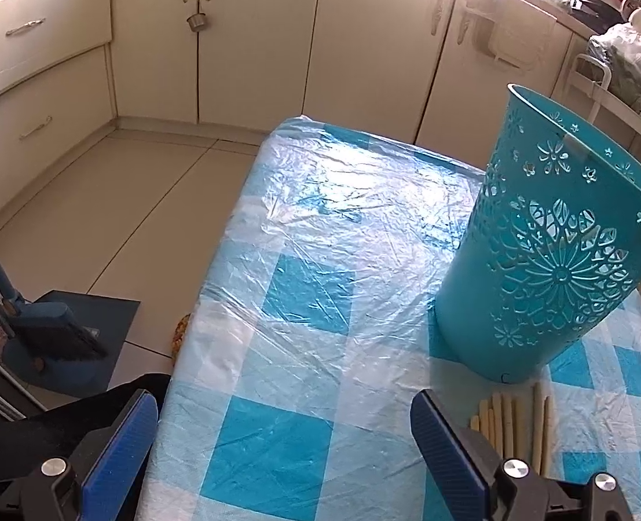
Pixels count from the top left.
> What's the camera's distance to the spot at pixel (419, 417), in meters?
0.106 m
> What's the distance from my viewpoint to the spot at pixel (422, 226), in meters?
0.313 m
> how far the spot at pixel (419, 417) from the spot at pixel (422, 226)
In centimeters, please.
23.0 cm
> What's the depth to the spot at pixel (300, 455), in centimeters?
15.6 cm
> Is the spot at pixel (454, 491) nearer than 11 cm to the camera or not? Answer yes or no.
yes
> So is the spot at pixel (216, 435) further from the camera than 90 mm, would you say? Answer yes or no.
yes
